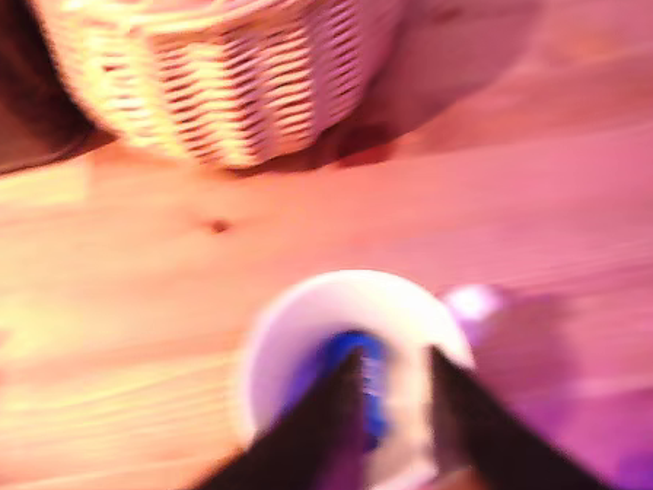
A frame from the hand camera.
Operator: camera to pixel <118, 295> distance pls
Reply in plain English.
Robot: Somewhere near 0.349 m.
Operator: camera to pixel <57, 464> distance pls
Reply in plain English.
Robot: Somewhere near 0.317 m.
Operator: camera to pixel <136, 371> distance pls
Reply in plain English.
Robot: Somewhere near 0.331 m.
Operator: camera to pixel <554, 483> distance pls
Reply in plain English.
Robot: Somewhere near 0.080 m.
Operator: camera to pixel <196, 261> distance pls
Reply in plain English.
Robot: Somewhere near 0.351 m.
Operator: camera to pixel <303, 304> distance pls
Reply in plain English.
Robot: Somewhere near 0.260 m.
